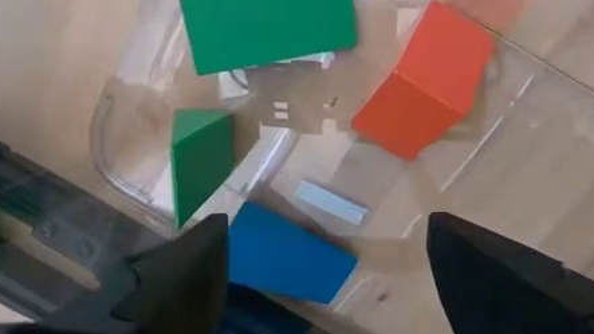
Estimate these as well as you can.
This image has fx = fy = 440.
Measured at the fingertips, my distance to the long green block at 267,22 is 0.094 meters.
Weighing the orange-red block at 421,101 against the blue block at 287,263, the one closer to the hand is the orange-red block.
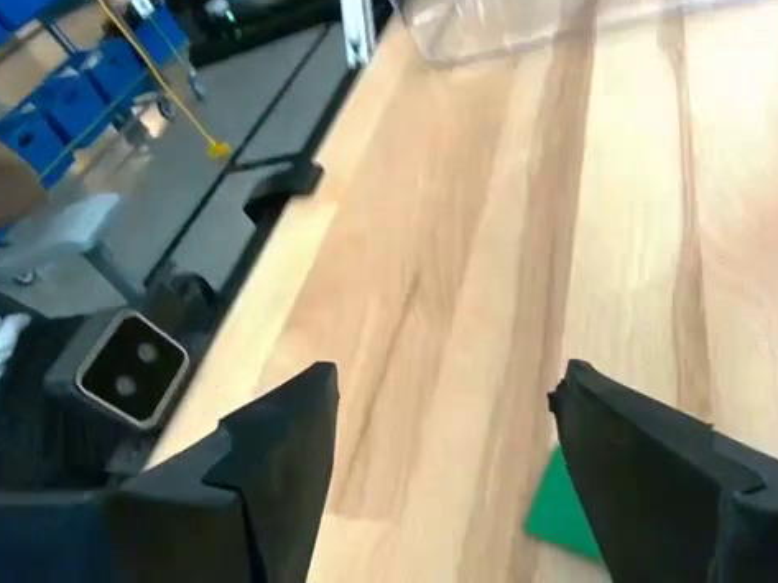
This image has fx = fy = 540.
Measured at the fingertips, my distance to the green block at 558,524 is 0.077 meters.
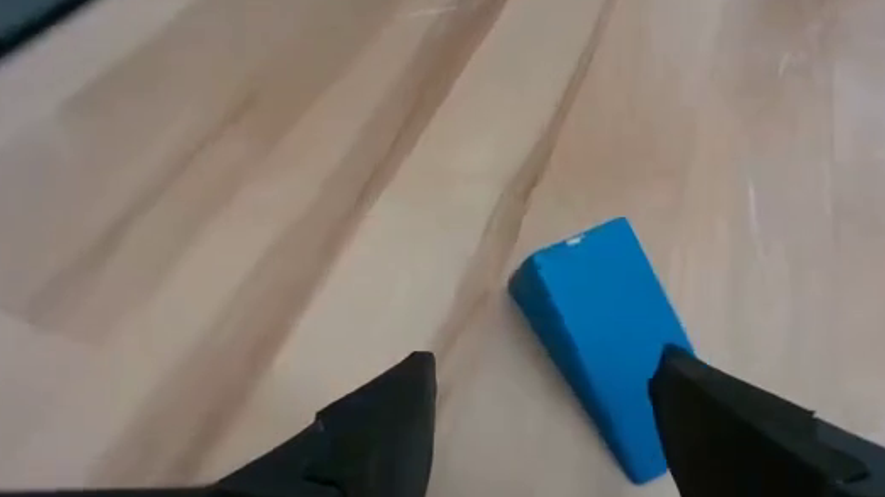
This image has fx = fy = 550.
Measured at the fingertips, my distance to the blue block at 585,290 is 0.030 meters.
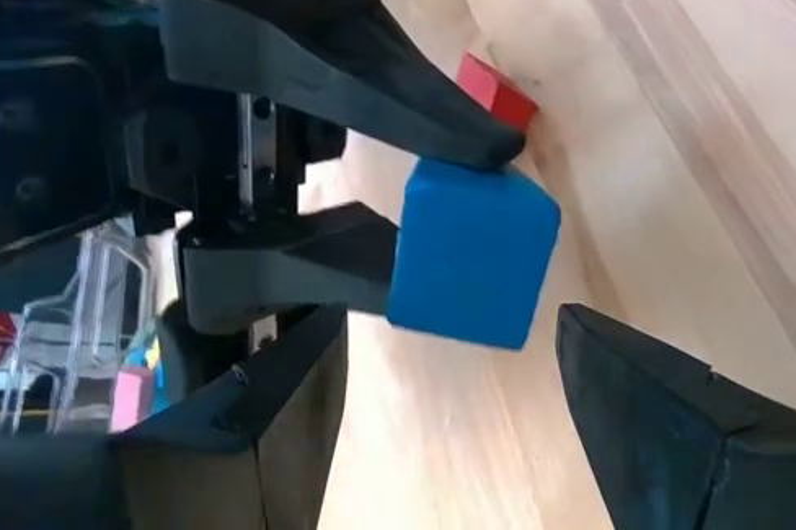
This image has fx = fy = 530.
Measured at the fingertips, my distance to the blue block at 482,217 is 0.029 meters.
